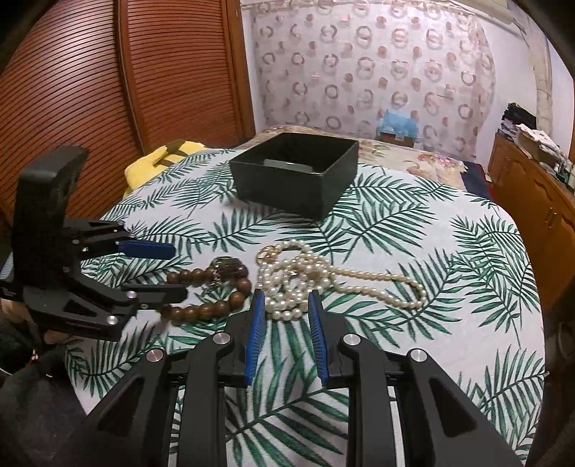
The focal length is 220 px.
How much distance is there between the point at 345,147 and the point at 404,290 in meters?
0.213

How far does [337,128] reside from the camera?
6.301 feet

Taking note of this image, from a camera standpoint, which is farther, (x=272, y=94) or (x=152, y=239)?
(x=272, y=94)

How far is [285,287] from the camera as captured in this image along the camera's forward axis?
0.174 meters

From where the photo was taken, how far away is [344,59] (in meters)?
1.421

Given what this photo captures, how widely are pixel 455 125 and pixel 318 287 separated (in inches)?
84.19

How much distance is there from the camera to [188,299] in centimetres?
18.1

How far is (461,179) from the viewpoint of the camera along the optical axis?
2.833 feet

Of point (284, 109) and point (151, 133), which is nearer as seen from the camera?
point (151, 133)

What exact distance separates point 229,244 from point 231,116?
4.259 feet

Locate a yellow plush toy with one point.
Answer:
[161, 158]

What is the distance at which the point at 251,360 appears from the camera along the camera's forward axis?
0.073 meters

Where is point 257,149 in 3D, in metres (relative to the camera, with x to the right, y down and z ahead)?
(-0.041, -0.131, 0.293)

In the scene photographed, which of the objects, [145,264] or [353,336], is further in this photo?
[145,264]

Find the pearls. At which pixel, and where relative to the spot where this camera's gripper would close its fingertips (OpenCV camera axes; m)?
(298, 283), offset (0.009, -0.002, 0.052)

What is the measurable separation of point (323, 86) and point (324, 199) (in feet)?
6.773

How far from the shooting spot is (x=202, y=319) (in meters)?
0.163

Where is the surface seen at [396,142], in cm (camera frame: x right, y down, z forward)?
(91.3, -83.4, 153.9)

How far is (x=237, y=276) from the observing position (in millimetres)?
186

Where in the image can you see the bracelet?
(212, 291)
